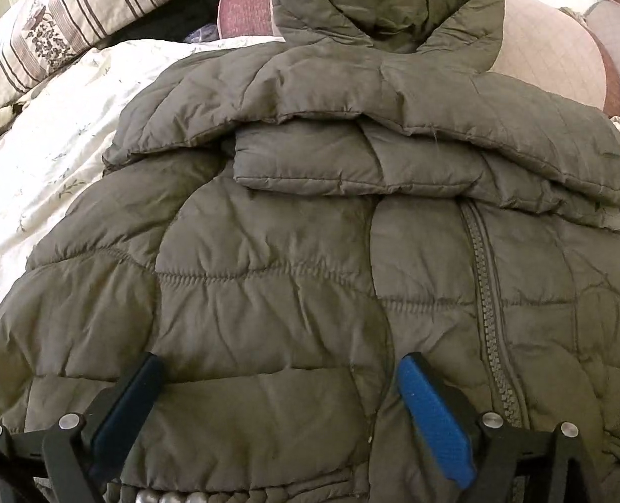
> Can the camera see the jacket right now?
yes
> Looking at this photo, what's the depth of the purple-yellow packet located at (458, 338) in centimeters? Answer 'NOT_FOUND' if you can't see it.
NOT_FOUND
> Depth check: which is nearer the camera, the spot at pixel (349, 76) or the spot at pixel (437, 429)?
spot at pixel (437, 429)
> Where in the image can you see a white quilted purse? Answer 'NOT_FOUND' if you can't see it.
NOT_FOUND
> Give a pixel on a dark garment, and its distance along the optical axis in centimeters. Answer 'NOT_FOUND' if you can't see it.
(193, 10), 41.6 cm
